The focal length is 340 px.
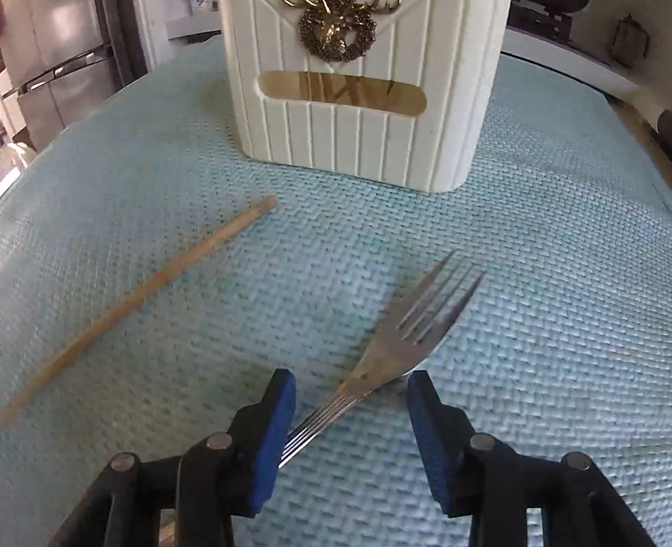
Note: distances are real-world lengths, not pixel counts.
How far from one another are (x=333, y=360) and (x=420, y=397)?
0.043 metres

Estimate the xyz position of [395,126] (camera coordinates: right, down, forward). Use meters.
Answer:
(0.031, -0.080, 0.166)

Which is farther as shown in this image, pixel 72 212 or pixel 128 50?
pixel 128 50

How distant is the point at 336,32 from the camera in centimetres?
13.2

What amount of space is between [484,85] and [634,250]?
16.5 centimetres

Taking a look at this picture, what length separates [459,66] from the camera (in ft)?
0.422

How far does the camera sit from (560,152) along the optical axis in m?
0.241

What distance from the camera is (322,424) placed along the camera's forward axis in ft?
0.375

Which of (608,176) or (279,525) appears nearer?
(279,525)

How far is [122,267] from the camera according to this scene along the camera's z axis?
16.5 cm

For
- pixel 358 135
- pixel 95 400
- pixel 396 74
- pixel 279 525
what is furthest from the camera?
pixel 358 135

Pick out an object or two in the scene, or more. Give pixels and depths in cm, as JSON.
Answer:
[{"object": "single wooden chopstick", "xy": [131, 299], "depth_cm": 15.0}, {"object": "cream utensil holder", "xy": [361, 93], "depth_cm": 15.9}, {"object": "steel fork", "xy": [410, 326], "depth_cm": 13.9}, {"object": "teal woven mat", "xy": [573, 294], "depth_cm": 14.8}]

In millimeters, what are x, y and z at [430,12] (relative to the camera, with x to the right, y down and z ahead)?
(40, -118, 111)

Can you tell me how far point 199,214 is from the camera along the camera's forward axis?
188 millimetres

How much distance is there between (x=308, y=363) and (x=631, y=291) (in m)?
0.198

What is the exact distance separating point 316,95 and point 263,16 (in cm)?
5.6

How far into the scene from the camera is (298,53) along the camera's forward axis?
0.147 meters

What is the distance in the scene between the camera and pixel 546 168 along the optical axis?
22.1 centimetres
